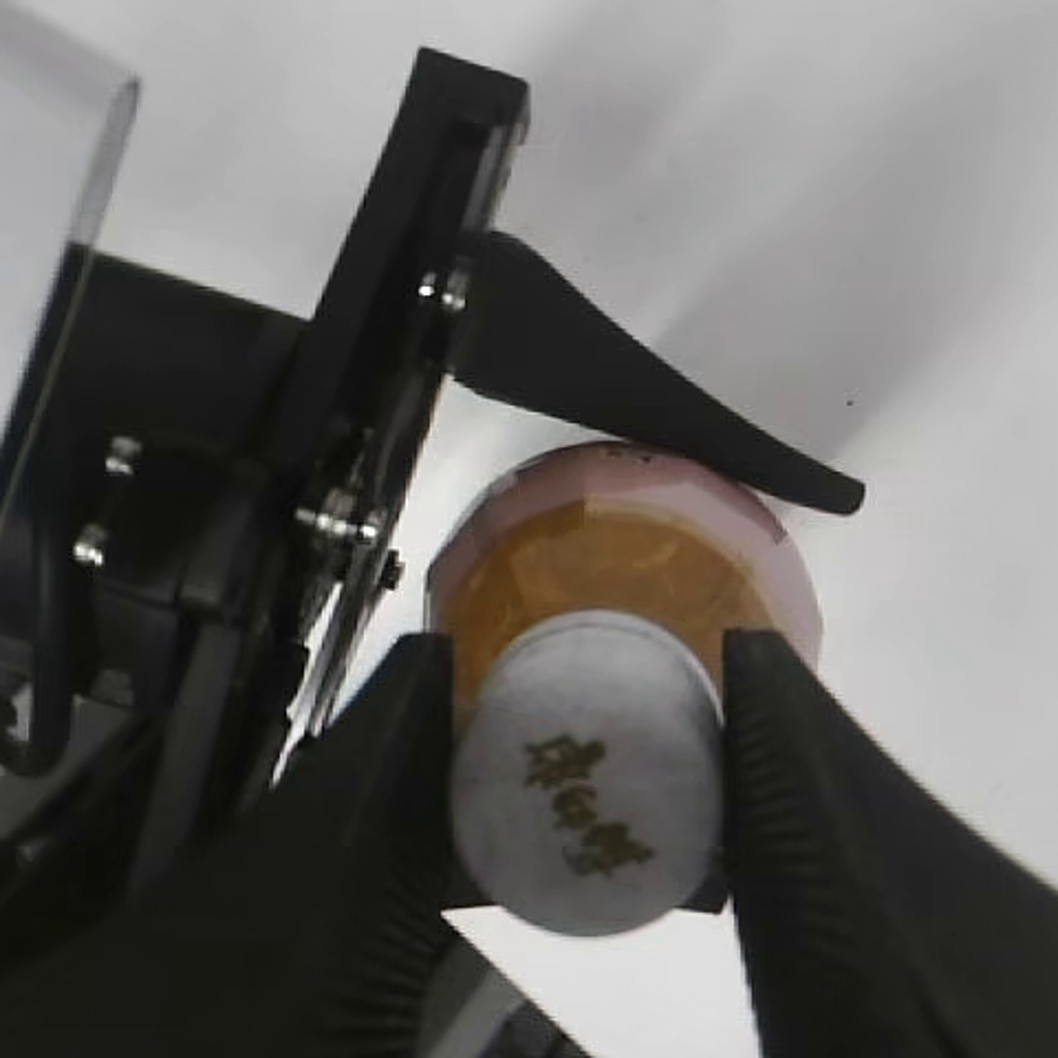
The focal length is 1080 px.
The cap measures 27 mm across.
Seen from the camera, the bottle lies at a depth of 149 mm.
